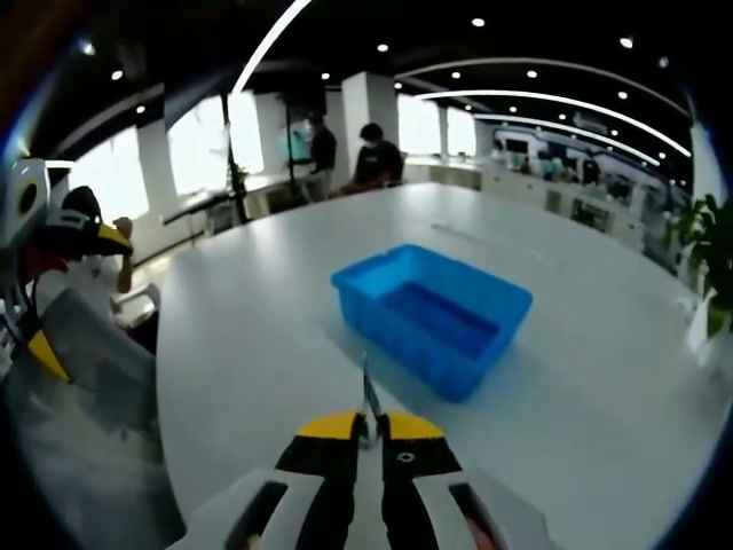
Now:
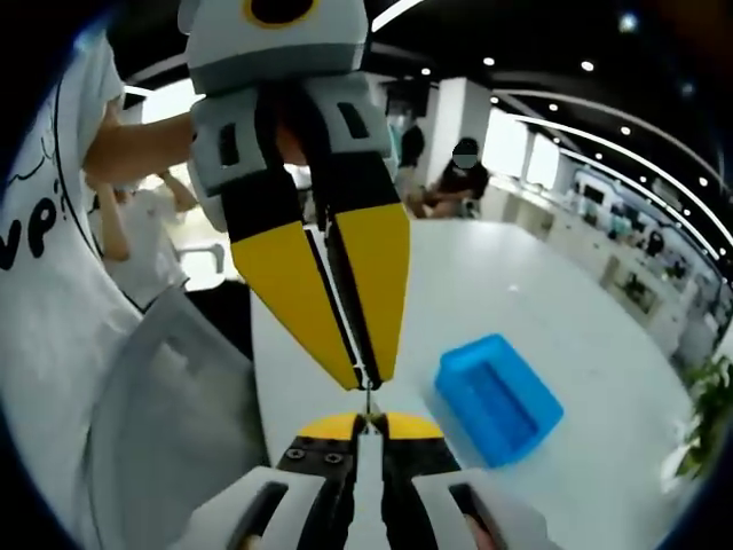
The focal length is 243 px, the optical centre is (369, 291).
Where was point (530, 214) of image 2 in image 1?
[458, 181]
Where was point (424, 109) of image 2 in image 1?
[324, 109]
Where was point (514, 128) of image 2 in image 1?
[424, 108]
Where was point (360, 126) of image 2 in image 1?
moved
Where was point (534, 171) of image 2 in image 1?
[453, 143]
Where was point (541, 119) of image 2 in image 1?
[447, 91]
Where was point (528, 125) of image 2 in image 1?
[437, 101]
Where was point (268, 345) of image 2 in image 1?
[169, 333]
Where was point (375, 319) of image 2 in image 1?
moved
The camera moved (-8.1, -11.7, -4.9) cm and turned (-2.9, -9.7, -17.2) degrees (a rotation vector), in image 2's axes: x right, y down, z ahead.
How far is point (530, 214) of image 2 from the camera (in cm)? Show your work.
In image 1: (458, 181)
Lens distortion: too large to triangulate
Depth ≈ 281.0 cm
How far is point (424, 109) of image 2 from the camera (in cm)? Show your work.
In image 1: (324, 109)
Lens distortion: too large to triangulate
Depth ≈ 136.0 cm
